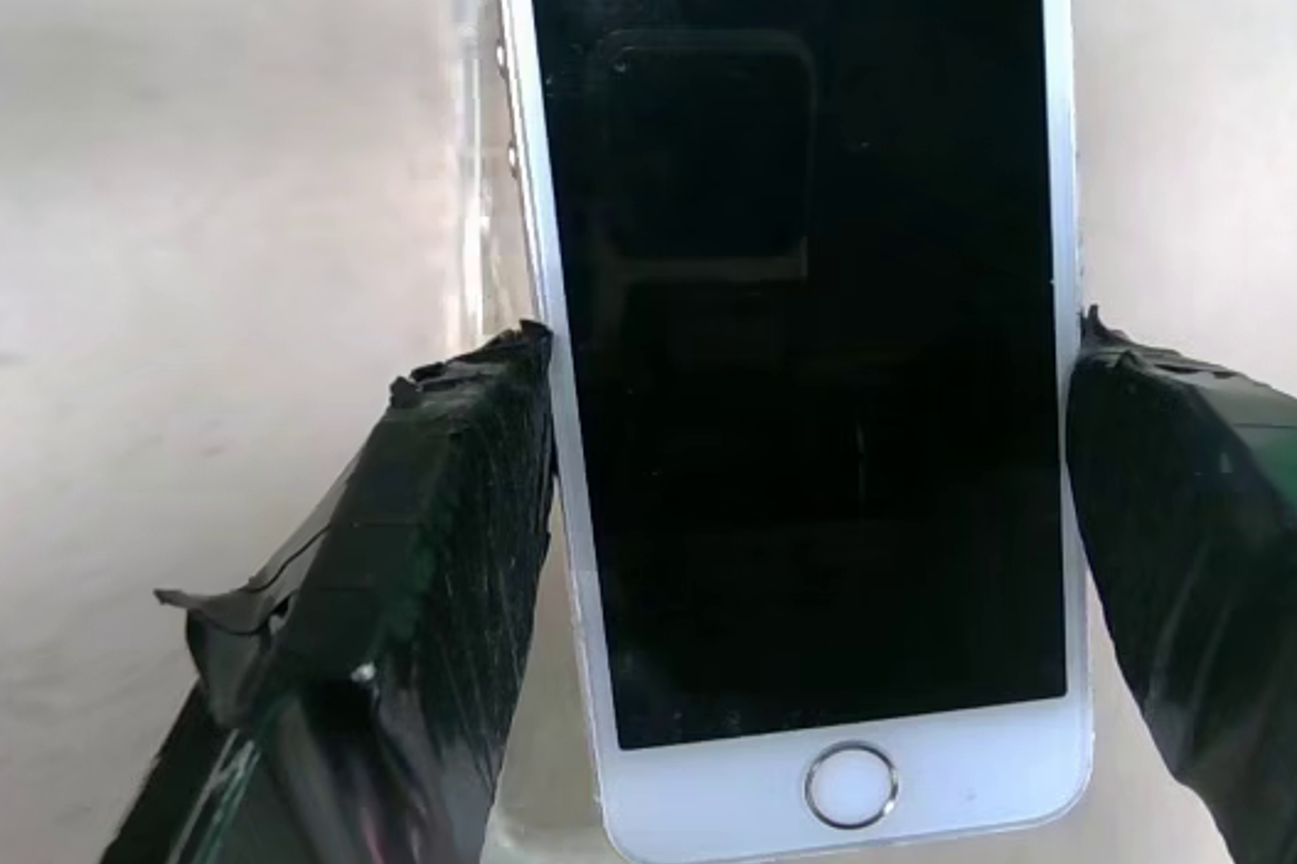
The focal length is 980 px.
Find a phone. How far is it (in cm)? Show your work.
Location: (796, 296)
Edge pixels: (536, 302), (1076, 263)
Apparent size = √((1076 − 536)² + (302 − 263)²) = 541 px
True size ≈ 5.3 cm
Depth = focal length × true size / apparent size = 980 × 5.3 / 541 = 9.6 cm
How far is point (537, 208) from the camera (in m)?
0.094
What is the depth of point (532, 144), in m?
0.094
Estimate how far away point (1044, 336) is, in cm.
9.5
